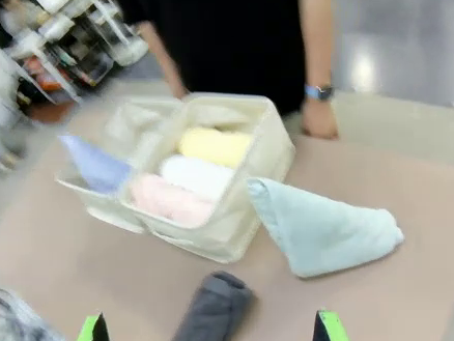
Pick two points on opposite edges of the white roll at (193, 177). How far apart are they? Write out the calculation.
Actual size ≈ 6.4 cm
Edges: (188, 189), (202, 159)
Size in pixels = √((202 − 188)² + (189 − 159)²) = 33 px
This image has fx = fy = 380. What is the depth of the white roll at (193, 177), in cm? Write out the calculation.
Depth = focal length × actual size / size in pixels = 380 × 6.4 / 33 = 73.7 cm
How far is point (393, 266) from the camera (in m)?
0.546
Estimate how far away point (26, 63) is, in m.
3.045
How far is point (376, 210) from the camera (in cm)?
56.7
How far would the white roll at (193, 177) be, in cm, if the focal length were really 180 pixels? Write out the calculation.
Depth = focal length × actual size / size in pixels = 180 × 6.4 / 33 = 34.9 cm
